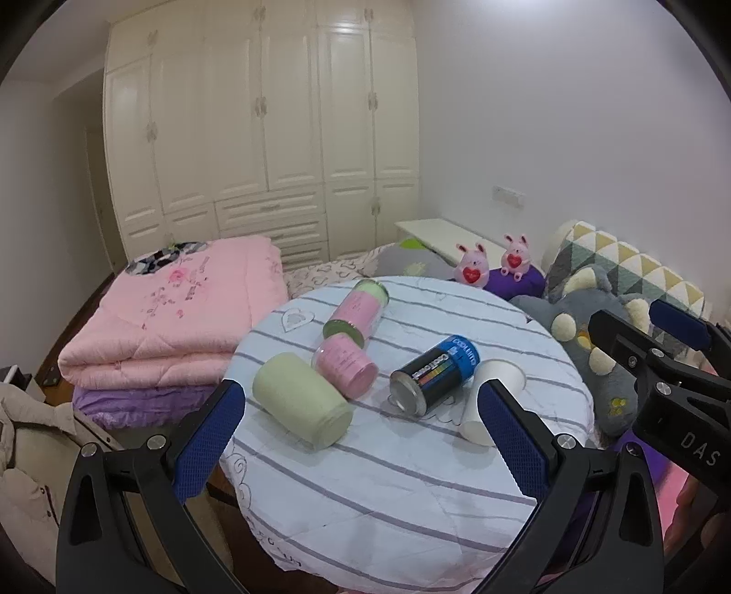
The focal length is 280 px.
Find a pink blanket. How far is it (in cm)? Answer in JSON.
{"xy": [171, 326], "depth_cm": 73.7}
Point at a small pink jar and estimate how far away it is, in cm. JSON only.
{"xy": [338, 359], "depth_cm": 34.0}
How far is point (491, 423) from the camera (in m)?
0.092
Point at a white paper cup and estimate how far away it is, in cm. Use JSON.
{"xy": [473, 430], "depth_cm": 26.5}
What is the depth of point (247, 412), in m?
0.319
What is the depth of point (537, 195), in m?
1.104
